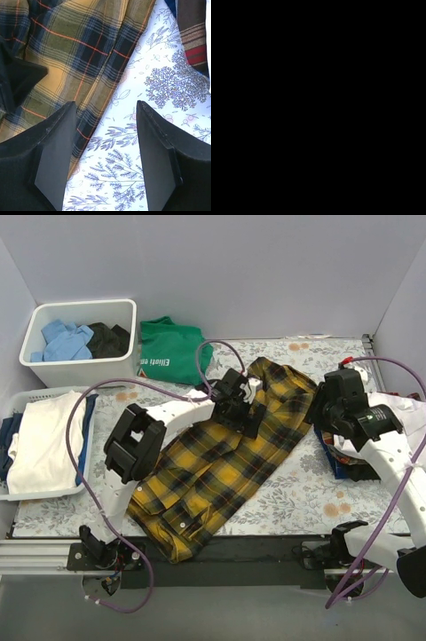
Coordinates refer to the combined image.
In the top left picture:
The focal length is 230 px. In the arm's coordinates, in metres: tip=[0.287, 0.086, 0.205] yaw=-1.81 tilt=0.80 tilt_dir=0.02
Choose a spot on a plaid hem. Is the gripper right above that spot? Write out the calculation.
Plaid hem: pixel (96, 75)
Going straight down, the gripper lands at: (141, 76)
Offset right in the picture ≈ -0.065 m
Offset up in the picture ≈ 0.001 m
Picture right, in the arm's axes = (cos(yaw), sin(yaw)) = (cos(-1.81), sin(-1.81)) = (-0.237, -0.972)
Picture up, in the arm's axes = (-sin(yaw), cos(yaw)) = (0.972, -0.237)
Move = offset right × picture right + offset up × picture up = -0.065 × (-0.237, -0.972) + 0.001 × (0.972, -0.237) = (0.016, 0.063) m
Goal = tip + move = (0.287, 0.086) + (0.016, 0.063) = (0.303, 0.149) m
Length of the move = √(0.016² + 0.063²) = 0.065 m
Lined up (within 0.02 m)? 0.065 ≥ 0.02, so no
